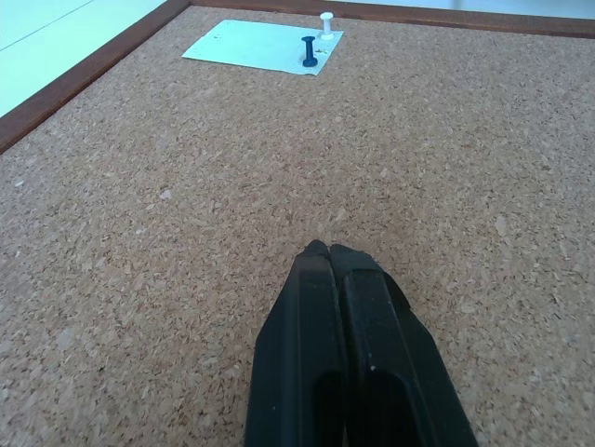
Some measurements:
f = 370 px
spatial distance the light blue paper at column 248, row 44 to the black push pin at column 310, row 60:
43 mm
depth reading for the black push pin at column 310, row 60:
181 mm
